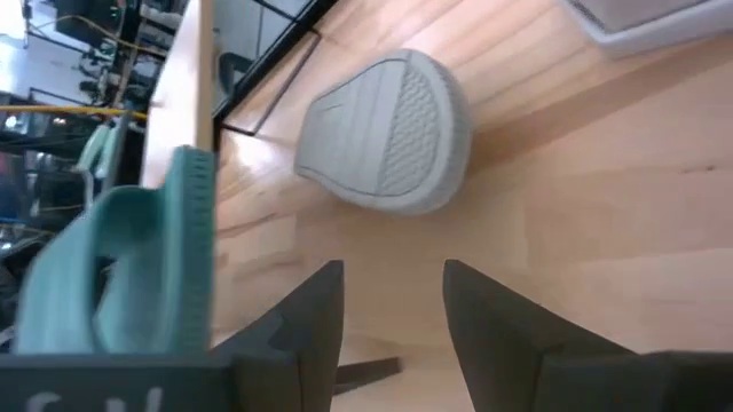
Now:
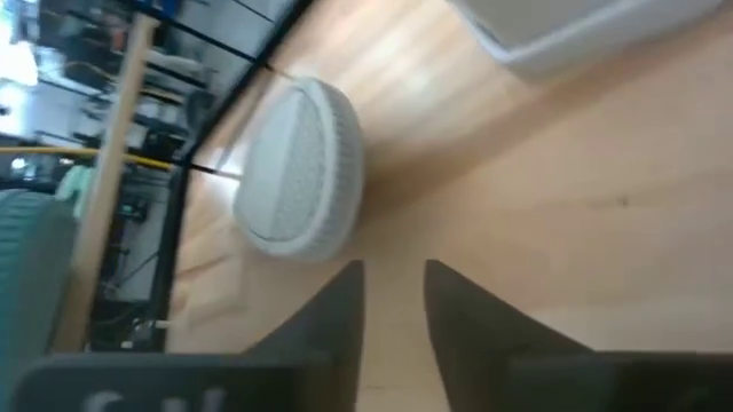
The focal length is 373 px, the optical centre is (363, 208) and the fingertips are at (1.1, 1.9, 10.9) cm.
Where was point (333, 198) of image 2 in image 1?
[449, 158]
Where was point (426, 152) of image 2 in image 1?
[510, 120]
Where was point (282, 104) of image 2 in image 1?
[374, 73]
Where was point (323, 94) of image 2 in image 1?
[431, 65]
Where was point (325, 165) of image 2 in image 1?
[440, 129]
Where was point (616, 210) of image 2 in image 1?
[699, 175]
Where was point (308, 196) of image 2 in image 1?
[421, 156]
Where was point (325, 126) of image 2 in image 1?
[438, 95]
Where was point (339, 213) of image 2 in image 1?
[453, 171]
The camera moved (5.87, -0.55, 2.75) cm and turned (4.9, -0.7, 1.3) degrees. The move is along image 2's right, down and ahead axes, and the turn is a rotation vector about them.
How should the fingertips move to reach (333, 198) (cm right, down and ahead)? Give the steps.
Same point in image 1: (449, 158)
Lens distortion: small
Without the rotation = (449, 158) rotated by (-4.9, 0.7, -1.3) degrees = (452, 188)
Disparity in x = 452 - 333 = 119 px
Pixels from centre = 452 - 363 = 89 px
Depth = (focal length * move right - pixels from centre * move ahead) / disparity = (373 * 5.87 - 89 * 2.75) / 119 = (2189.51 - 244.75) / 119 = 1944.76 / 119 = 16.3 cm
Right of the camera = (x - centre x) * depth / focal length = (333 - 363) * 16.3 / 373 = -1.3 cm
Down from the camera = (y - centre y) * depth / focal length = (198 - 208) * 16.3 / 373 = -0.4 cm
Offset = (right, down, depth) - fingertips = (-1.3, -0.4, 16.3) - (1.1, 1.9, 10.9) = (-2.4, -2.3, 5.4) cm
Would the fingertips close on that exact spot? no
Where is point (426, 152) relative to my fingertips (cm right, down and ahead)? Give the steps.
Same point in image 1: (510, 120)
Lens distortion: small
Without the rotation = (510, 120) rotated by (-4.9, 0.7, -1.3) degrees = (511, 149)
Disparity in x = 511 - 426 = 85 px
Pixels from centre = 511 - 363 = 148 px
Depth = (focal length * move right - pixels from centre * move ahead) / disparity = (373 * 5.87 - 148 * 2.75) / 85 = (2189.51 - 407) / 85 = 1782.51 / 85 = 21.0 cm
Right of the camera = (x - centre x) * depth / focal length = (426 - 363) * 21.0 / 373 = 3.5 cm
Down from the camera = (y - centre y) * depth / focal length = (152 - 208) * 21.0 / 373 = -3.2 cm
Offset = (right, down, depth) - fingertips = (3.5, -3.2, 21.0) - (1.1, 1.9, 10.9) = (2.4, -5.1, 10.1) cm
Would the fingertips close on that exact spot? no
